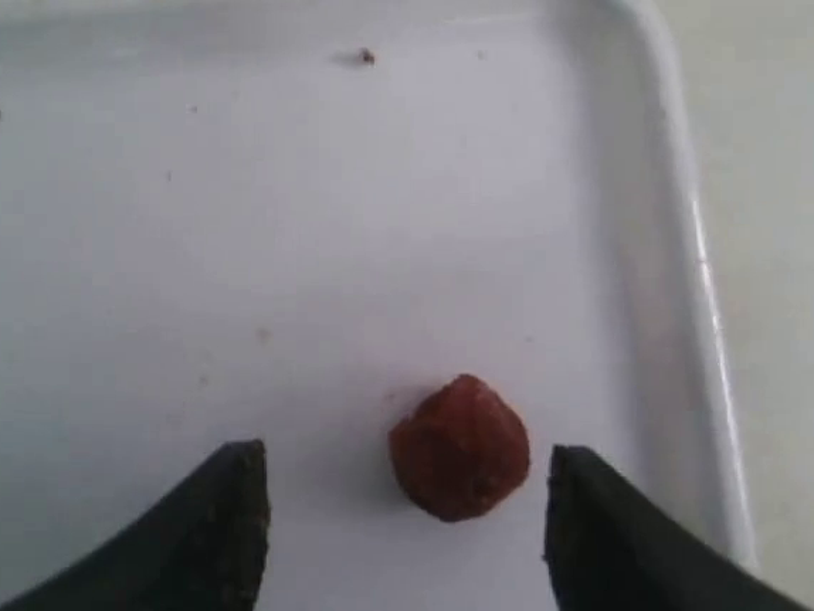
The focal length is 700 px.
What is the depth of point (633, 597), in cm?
8.5
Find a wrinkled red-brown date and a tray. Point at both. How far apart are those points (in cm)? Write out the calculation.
Wrinkled red-brown date: pixel (460, 447), depth ≈ 13.7 cm
Tray: pixel (694, 284), depth ≈ 16.5 cm
Gap across the image ≈ 6.6 cm
Depth gap = 16.5 - 13.7 = 2.8 cm
Distance = √(gap across the image² + depth gap²) = √(6.6² + 2.8²) = 7.2 cm
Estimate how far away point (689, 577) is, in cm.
7.8
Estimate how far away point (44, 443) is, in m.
0.15
